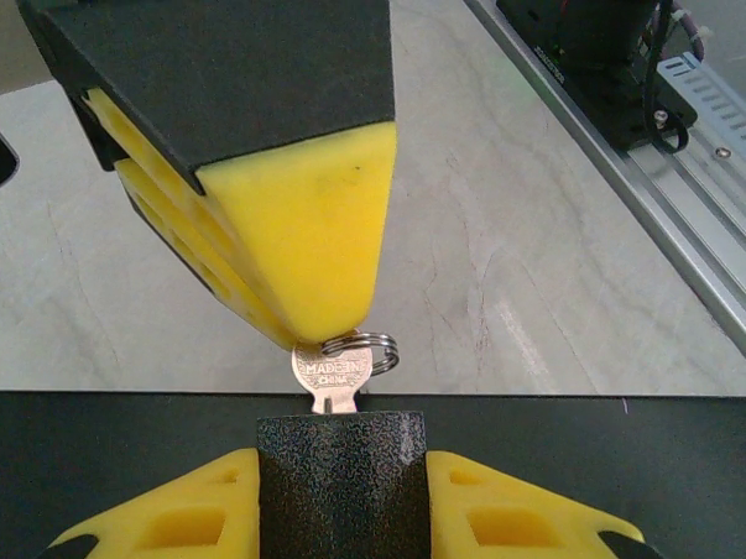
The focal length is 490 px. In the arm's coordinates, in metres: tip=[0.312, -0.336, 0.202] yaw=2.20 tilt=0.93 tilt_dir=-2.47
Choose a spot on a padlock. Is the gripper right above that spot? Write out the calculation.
Padlock: at (340, 489)
Going straight down, the gripper lands at: (347, 482)
Gap right in the image ≈ -0.001 m
Gap up in the image ≈ -0.002 m
Image right, in the arm's axes = (cos(yaw), sin(yaw)) = (cos(2.20), sin(2.20)) = (-0.589, 0.808)
Image up, in the arm's axes = (-sin(yaw), cos(yaw)) = (-0.808, -0.589)
Move = gap right · image right + gap up · image up = -0.001 · (-0.589, 0.808) + (-0.002) · (-0.808, -0.589) = (0.002, 0.000) m
Target = tip + move = (0.312, -0.336) + (0.002, 0.000) = (0.314, -0.336) m
Length of the move = √(0.002² + 0.000²) = 0.002 m
Lined up (within 0.02 m)? 0.002 < 0.02, so yes
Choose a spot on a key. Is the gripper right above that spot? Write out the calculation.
Key: at (334, 372)
Going straight down, the gripper lands at: (347, 482)
Gap right in the image ≈ -0.002 m
Gap up in the image ≈ 0.021 m
Image right, in the arm's axes = (cos(yaw), sin(yaw)) = (cos(2.20), sin(2.20)) = (-0.589, 0.808)
Image up, in the arm's axes = (-sin(yaw), cos(yaw)) = (-0.808, -0.589)
Move = gap right · image right + gap up · image up = -0.002 · (-0.589, 0.808) + 0.021 · (-0.808, -0.589) = (-0.016, -0.014) m
Target = tip + move = (0.312, -0.336) + (-0.016, -0.014) = (0.296, -0.350) m
Length of the move = √((-0.016)² + (-0.014)²) = 0.021 m
Lined up (within 0.02 m)? 0.021 ≥ 0.02, so no
